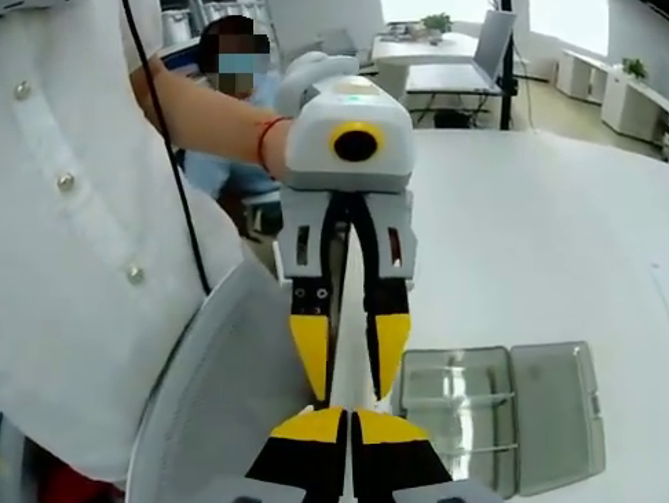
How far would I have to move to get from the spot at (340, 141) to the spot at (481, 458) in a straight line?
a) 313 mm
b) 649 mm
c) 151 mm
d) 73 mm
a) 313 mm
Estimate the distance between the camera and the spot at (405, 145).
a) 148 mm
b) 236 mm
a) 148 mm
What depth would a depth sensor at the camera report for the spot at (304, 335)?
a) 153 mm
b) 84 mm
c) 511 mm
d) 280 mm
a) 153 mm
